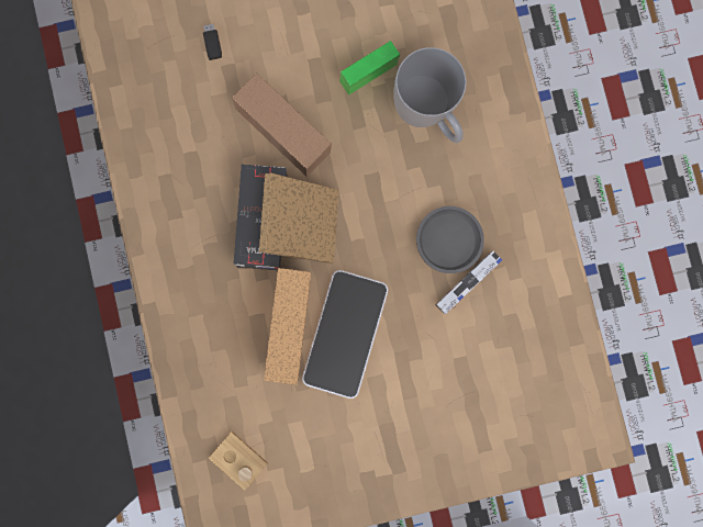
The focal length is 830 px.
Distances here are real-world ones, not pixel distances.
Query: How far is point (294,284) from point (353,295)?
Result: 4.7 inches
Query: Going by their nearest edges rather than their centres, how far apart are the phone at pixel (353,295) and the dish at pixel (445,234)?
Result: 2.3 inches
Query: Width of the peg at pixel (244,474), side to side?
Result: 0.7 inches
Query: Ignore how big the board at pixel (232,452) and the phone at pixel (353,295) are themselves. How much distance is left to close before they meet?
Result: 4.3 inches
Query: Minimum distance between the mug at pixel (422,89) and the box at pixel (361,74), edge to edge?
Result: 0.7 inches
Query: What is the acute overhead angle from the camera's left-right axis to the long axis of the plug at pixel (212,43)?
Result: 78 deg
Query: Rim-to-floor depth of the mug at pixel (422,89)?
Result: 3.4 inches
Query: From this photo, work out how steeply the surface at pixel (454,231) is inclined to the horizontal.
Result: 0 deg
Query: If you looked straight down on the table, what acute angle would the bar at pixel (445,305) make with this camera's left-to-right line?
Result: 43 deg
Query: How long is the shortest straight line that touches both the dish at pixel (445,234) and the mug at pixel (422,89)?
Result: 3.3 inches
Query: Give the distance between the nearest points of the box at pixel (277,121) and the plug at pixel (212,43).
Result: 2.5 inches
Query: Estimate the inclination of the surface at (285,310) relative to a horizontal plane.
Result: 0 deg
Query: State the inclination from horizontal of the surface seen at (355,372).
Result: 0 deg
